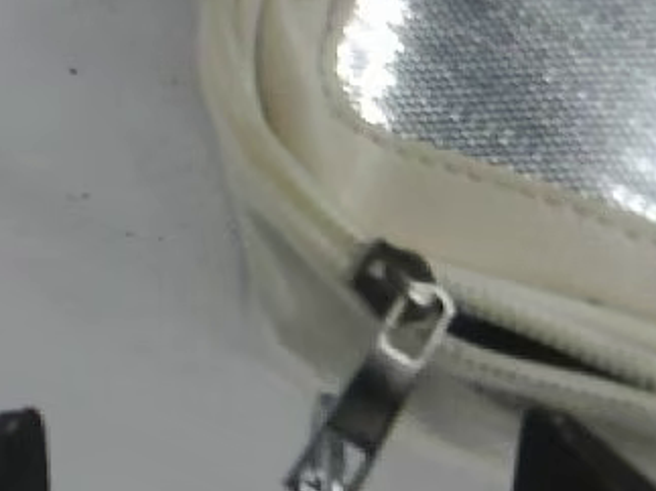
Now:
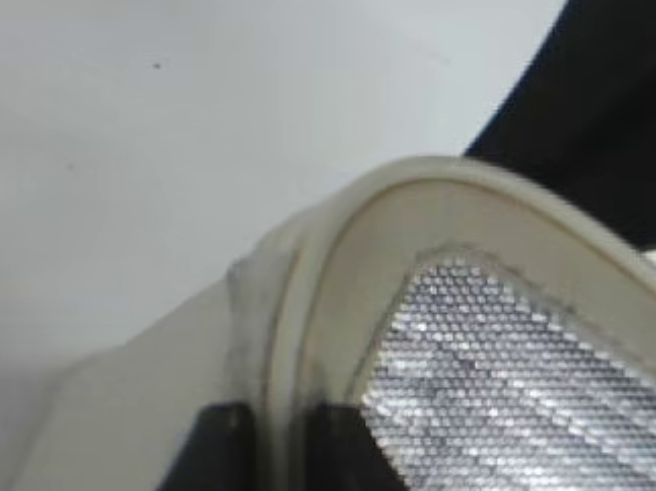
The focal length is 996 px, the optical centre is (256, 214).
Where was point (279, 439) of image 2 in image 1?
moved
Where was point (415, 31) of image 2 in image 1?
out of view
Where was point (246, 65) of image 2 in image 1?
out of view
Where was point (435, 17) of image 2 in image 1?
out of view
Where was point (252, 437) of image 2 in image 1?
on the gripper
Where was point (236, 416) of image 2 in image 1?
on the gripper
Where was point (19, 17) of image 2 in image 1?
out of view
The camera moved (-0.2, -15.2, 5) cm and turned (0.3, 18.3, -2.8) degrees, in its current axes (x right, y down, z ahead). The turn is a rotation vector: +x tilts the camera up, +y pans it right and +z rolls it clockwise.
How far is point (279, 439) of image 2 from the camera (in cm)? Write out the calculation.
In image 1: it moved, so can't triangulate
Depth by eye ~ 10.9 cm
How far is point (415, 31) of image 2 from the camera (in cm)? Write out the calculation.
In image 1: out of view, so can't triangulate
Depth by eye ~ 31.9 cm
